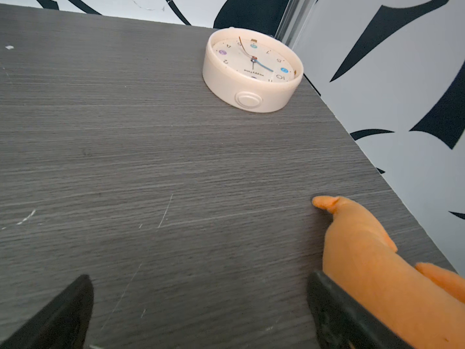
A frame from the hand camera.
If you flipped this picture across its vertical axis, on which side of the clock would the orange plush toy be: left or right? left
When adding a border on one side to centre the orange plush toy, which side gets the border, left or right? right
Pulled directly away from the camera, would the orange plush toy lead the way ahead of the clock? no
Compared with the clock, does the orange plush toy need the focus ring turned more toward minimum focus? yes
